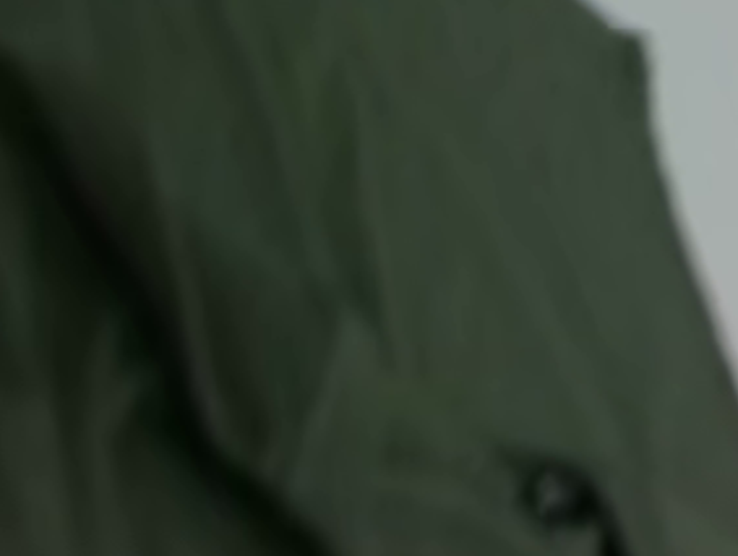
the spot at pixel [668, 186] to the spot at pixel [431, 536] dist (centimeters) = 32.5
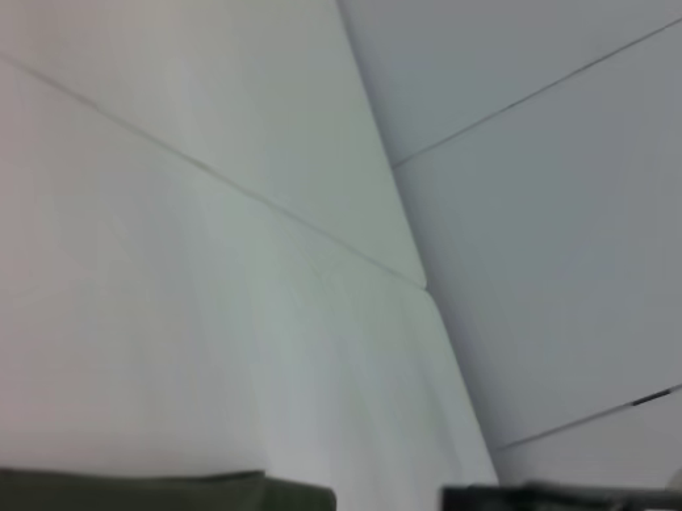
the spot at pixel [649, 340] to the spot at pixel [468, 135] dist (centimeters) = 32.5
